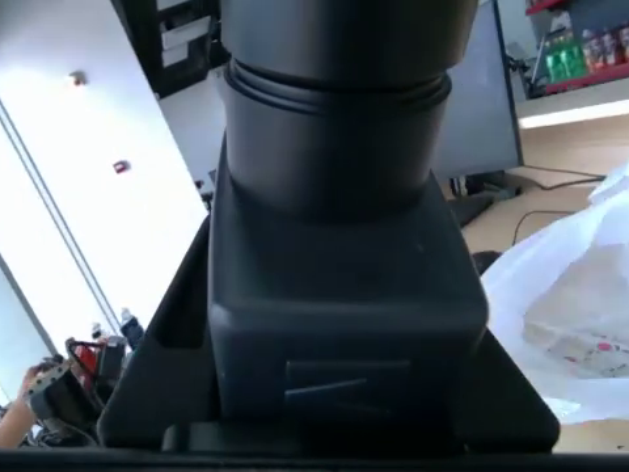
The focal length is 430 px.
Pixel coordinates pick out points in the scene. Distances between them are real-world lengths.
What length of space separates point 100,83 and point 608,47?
3.253 metres

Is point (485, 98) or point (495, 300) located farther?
point (485, 98)

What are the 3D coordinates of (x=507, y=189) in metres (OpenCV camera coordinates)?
(0.401, -0.098, 0.938)

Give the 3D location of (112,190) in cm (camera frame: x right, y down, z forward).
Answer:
(-165.4, -36.9, 334.6)

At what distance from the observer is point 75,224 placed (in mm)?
3306

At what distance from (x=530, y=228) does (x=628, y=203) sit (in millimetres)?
308

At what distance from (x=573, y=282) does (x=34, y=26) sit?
394.0cm

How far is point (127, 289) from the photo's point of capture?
3.445 metres

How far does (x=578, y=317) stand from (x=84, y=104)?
3.672 meters

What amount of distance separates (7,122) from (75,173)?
2.053 ft

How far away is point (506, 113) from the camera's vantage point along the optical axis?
0.708 metres

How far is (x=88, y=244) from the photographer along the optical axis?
10.965 ft

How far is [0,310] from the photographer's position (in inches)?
82.28

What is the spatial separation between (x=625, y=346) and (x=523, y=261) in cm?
12.9

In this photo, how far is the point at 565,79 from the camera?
2170 mm

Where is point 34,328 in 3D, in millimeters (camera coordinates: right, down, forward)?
(-1511, 501, 2166)

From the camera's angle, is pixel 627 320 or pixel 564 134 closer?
pixel 627 320

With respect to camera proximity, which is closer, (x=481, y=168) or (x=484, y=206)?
(x=481, y=168)

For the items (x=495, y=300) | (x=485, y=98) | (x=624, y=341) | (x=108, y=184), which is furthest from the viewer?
(x=108, y=184)

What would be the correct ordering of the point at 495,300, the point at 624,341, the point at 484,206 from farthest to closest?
the point at 484,206 → the point at 495,300 → the point at 624,341

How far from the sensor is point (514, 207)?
88.5cm

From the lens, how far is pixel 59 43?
123.72 inches

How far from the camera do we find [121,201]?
3.371m
